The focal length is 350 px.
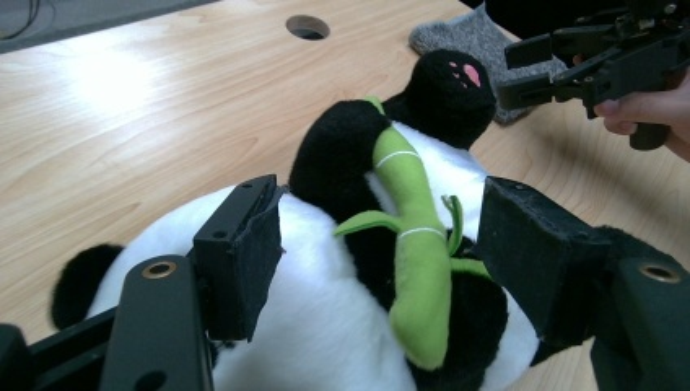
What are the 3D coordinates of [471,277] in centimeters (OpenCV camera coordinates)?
(4.4, 2.9, 12.3)

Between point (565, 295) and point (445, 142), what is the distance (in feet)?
0.38

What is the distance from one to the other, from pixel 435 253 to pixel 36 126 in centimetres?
29.0

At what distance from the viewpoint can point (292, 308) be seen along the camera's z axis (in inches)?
4.42

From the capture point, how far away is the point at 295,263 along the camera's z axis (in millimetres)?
118

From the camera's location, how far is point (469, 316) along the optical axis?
12.0 centimetres

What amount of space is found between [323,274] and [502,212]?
2.34 inches

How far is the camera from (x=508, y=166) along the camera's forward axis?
0.32 metres

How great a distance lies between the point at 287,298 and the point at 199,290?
1.95 inches

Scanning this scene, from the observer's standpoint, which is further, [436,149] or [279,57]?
[279,57]

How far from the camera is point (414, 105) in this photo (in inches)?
6.75

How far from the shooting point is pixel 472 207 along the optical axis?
14.9 cm

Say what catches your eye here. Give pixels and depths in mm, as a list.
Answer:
- green bamboo stalk [415,245]: 116 mm

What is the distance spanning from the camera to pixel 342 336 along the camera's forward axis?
111 mm

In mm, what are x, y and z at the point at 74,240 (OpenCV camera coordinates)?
(-162, 27, 209)

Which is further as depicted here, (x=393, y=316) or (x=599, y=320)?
(x=393, y=316)

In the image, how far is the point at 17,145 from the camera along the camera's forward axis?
0.24 meters

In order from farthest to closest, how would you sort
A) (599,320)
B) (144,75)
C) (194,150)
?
1. (144,75)
2. (194,150)
3. (599,320)
